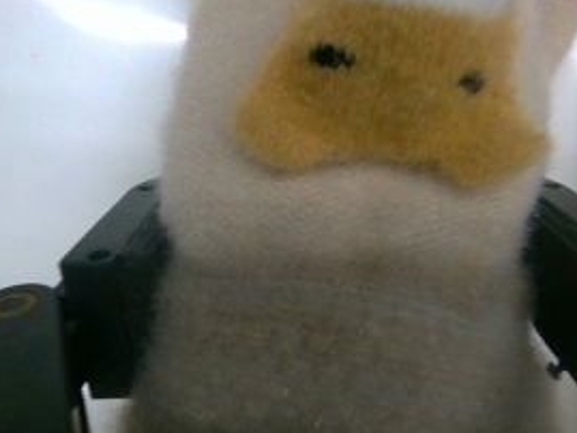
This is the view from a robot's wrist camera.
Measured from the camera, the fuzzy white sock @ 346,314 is 2.6 in away.
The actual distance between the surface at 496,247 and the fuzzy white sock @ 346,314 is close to 1.0 in.
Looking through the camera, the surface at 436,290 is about 2.7 in away.
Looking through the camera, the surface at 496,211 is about 2.8 in away.
